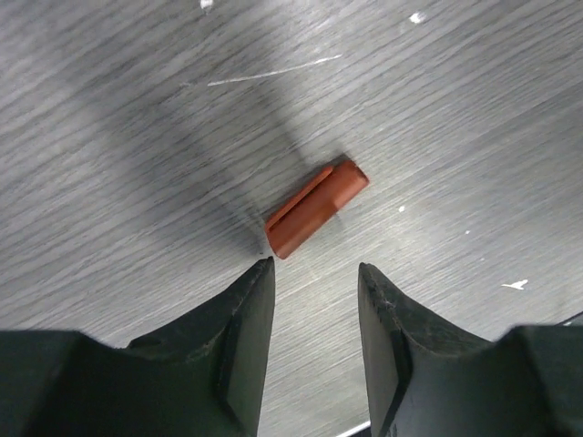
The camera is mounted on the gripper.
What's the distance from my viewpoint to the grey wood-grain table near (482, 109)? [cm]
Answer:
13.3 centimeters
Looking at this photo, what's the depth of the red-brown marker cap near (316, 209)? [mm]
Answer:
136 millimeters
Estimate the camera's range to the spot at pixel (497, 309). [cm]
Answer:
24.5 centimeters
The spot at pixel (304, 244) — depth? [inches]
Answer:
6.2 inches
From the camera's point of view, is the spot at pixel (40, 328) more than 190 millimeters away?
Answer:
Nope
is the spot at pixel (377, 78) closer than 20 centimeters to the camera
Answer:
Yep
